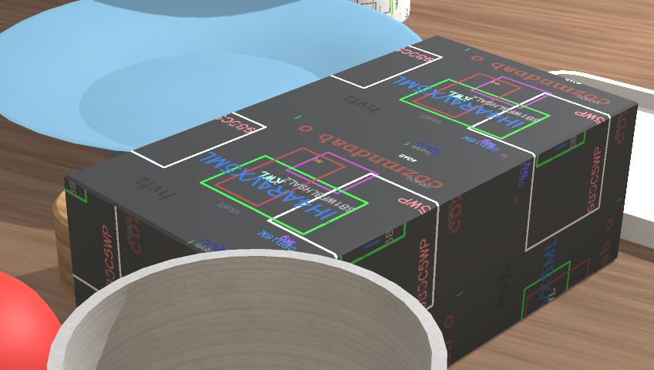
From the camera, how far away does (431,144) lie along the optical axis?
0.380 meters

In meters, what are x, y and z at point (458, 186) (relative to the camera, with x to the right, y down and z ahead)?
(0.037, 0.000, 0.356)

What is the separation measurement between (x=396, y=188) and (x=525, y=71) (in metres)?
0.101

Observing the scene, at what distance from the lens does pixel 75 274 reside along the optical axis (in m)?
0.374

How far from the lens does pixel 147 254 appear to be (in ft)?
1.118

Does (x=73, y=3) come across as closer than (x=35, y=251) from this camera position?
No

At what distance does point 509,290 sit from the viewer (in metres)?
0.391

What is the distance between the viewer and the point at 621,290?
42.1cm

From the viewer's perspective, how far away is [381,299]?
26.8 centimetres

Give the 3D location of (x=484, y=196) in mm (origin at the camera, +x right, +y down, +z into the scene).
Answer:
(45, 3, 363)

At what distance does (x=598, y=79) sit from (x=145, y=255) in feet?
0.926

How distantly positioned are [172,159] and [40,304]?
0.222 feet

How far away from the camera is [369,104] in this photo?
406 mm

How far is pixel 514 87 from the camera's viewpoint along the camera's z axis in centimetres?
42.0

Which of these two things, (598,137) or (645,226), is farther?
(645,226)

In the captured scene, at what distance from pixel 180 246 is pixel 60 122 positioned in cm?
20.3

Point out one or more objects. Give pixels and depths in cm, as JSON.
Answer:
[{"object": "plate", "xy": [175, 62], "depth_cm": 58.6}]
